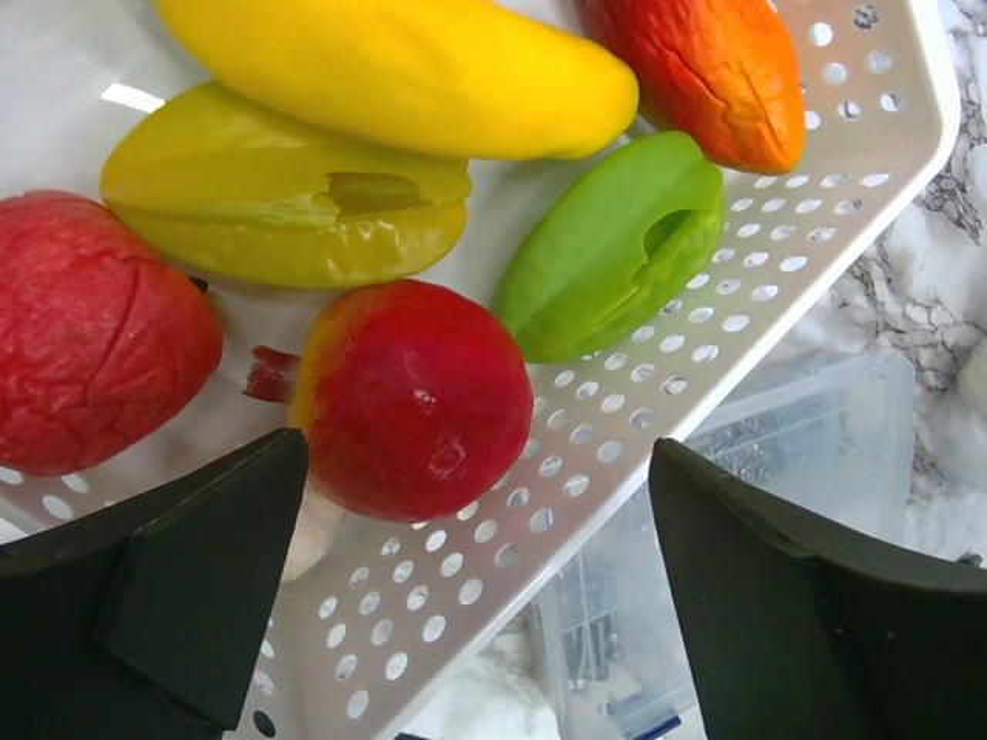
[INFO] the yellow fruit @ (451, 77) lateral offset: left by 0.4 cm
[INFO] the yellow fruit @ (451, 77) observed depth: 14.1 cm
